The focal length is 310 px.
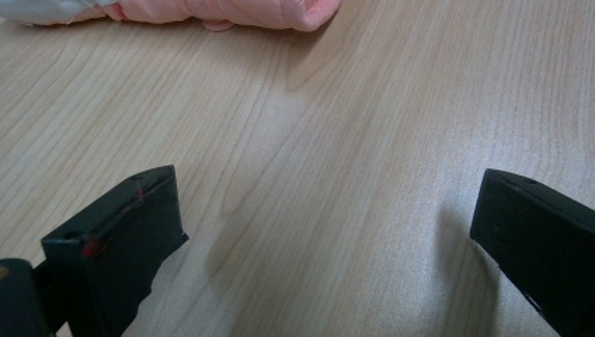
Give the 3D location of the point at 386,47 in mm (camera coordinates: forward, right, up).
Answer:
(136, 40, 54)

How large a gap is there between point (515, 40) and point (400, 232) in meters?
0.10

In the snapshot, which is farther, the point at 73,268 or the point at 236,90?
the point at 236,90

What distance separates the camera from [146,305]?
102mm

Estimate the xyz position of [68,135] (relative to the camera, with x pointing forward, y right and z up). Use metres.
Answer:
(0.137, -0.104, 0.015)

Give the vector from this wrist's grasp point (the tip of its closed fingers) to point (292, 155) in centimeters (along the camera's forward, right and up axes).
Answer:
(0.5, -1.2, 1.3)

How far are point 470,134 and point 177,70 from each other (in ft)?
0.43

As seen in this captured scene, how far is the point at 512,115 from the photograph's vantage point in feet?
0.38

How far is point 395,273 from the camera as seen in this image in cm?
9.7

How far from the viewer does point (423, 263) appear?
97mm

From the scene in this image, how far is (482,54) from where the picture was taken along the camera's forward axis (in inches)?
5.05

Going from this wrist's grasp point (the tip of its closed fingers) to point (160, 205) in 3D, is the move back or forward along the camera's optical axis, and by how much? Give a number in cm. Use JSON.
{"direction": "back", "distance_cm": 3.1}

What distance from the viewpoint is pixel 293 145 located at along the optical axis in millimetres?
120

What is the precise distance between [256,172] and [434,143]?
6.8 cm

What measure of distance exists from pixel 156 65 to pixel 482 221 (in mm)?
151

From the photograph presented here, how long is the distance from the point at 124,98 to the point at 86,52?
0.04 m

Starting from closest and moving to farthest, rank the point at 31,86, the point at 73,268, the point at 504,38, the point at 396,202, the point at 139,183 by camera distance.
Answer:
the point at 73,268 → the point at 139,183 → the point at 396,202 → the point at 504,38 → the point at 31,86

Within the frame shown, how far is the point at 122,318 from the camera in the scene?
68mm

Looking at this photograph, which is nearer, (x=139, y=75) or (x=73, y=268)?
(x=73, y=268)

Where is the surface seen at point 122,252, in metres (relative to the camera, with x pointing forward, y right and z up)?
(0.067, -0.039, -0.018)

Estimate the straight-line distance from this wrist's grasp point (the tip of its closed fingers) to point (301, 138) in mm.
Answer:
23

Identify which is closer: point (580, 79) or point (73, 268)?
point (73, 268)

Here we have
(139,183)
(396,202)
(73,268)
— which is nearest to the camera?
(73,268)

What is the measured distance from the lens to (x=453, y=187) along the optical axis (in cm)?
10.6

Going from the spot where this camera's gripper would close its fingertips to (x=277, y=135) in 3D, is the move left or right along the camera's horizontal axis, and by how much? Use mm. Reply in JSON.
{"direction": "left", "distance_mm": 18}

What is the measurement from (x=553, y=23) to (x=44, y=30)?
0.26m

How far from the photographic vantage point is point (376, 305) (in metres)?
0.09
